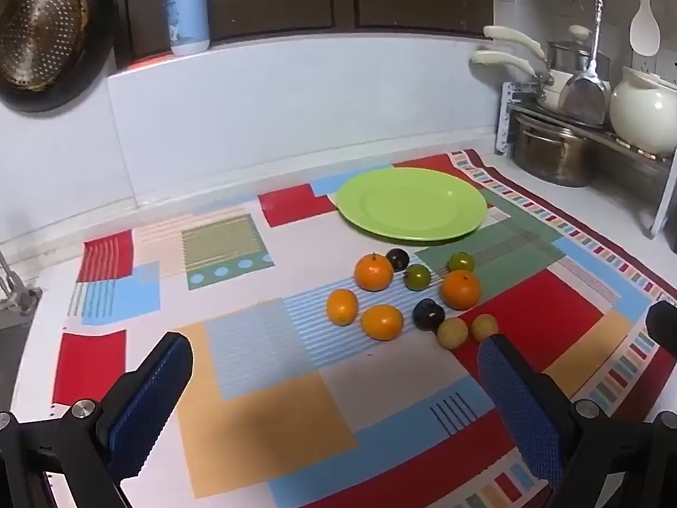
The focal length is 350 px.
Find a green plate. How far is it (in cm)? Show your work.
Location: (409, 204)
Edges: (335, 198), (486, 209)
Span in pixels = √((486 − 335)² + (209 − 198)²) = 151 px
True span ≈ 21.8 cm
Depth = focal length × true span ÷ span in pixels = 350 × 21.8 ÷ 151 = 50.5 cm
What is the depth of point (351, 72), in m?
0.51
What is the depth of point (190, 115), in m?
0.44
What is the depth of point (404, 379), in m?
0.27
